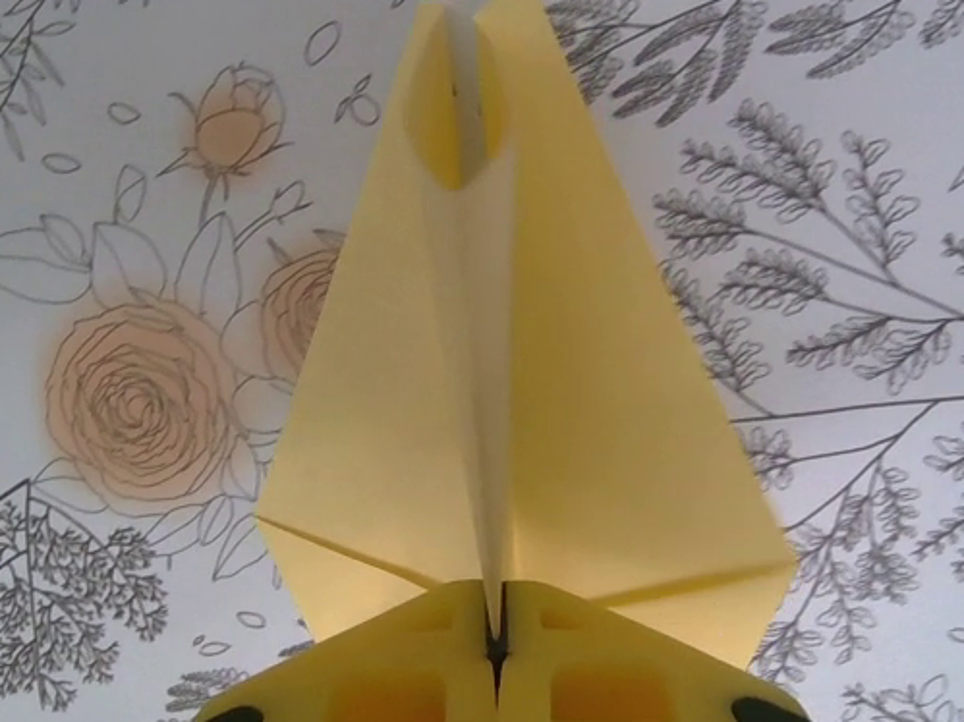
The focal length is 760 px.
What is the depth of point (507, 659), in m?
0.070
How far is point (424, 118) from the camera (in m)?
0.129
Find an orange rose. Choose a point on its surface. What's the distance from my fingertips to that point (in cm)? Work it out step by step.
Where the fingertips would meet: pixel (496, 620), depth: about 9.4 cm
Orange rose: pixel (141, 377), depth: about 14.3 cm
Ahead = object depth - fingertip depth = 14.3 - 9.4 = 4.9 cm
Right of the fingertips: about -6.7 cm
Down from the fingertips: about -2.8 cm
Straight-line distance = sqrt(ahead^2 + right^2 + down^2) = sqrt(4.9^2 + (-6.7)^2 + (-2.8)^2) = 8.8 cm
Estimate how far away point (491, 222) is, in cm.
12.9
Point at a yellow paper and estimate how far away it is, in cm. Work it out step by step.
Position in the image: (507, 416)
Edges: (269, 478), (670, 296)
Apparent size = sqrt((670 - 269)^2 + (478 - 296)^2) = 440 px
Actual size: about 7.9 cm
Depth = focal length * actual size / apparent size = 760 * 7.9 / 440 = 13.6 cm
